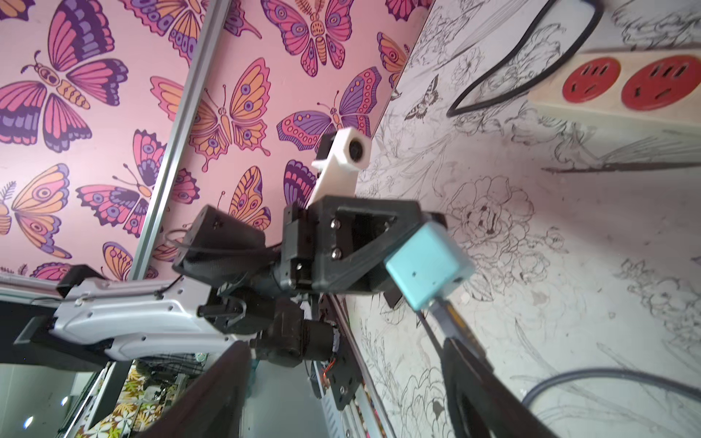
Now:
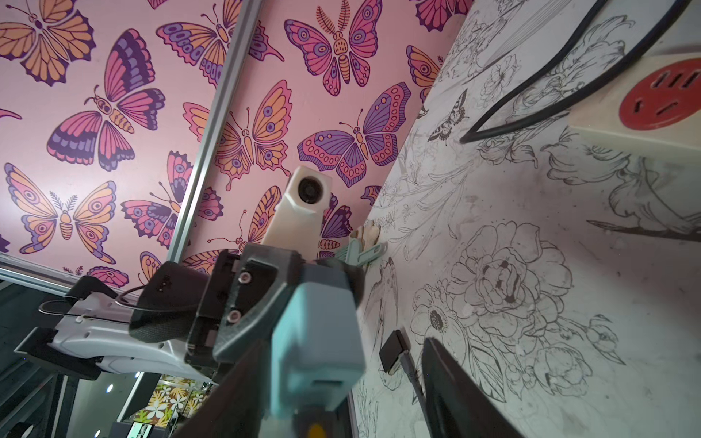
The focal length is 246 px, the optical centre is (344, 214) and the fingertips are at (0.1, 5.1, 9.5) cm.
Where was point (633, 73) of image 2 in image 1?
[569, 65]
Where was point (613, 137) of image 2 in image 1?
[559, 108]
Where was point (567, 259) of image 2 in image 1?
[529, 196]
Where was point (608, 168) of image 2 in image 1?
[553, 131]
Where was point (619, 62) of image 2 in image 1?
[560, 57]
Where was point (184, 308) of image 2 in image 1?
[243, 252]
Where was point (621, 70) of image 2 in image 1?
[562, 63]
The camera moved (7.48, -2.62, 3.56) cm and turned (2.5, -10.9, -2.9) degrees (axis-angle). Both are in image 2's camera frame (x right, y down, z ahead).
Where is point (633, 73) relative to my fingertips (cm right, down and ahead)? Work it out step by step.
Same point in image 1: (569, 65)
Lens distortion: small
With the camera's turn undone = (569, 65) rotated by (-2.5, 10.9, 2.9) degrees = (675, 62)
Shift in x = 675 - 633 = 42 px
Pixels from centre = 675 - 344 = 331 px
Depth = (focal length * move right - pixels from centre * move ahead) / shift = (246 * 7.48 - 331 * 3.56) / 42 = (1840.08 - 1178.36) / 42 = 661.72 / 42 = 15.8 cm
Right of the camera ≈ 18.6 cm
Down from the camera ≈ -8.5 cm
From the fingertips = (right, down, depth) - fingertips = (18.6, -8.5, 15.8) - (0.1, 5.1, 9.5) = (18.5, -13.6, 6.3) cm
Between the fingers? no
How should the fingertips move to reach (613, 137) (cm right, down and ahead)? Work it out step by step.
Same point in image 1: (559, 108)
Lens distortion: small
With the camera's turn undone = (559, 108) rotated by (-2.5, 10.9, 2.9) degrees = (660, 113)
Shift in x = 660 - 613 = 47 px
Pixels from centre = 660 - 344 = 316 px
Depth = (focal length * move right - pixels from centre * move ahead) / shift = (246 * 7.48 - 316 * 3.56) / 47 = (1840.08 - 1124.96) / 47 = 715.12 / 47 = 15.2 cm
Right of the camera ≈ 16.7 cm
Down from the camera ≈ -4.5 cm
From the fingertips = (right, down, depth) - fingertips = (16.7, -4.5, 15.2) - (0.1, 5.1, 9.5) = (16.6, -9.6, 5.7) cm
Between the fingers? no
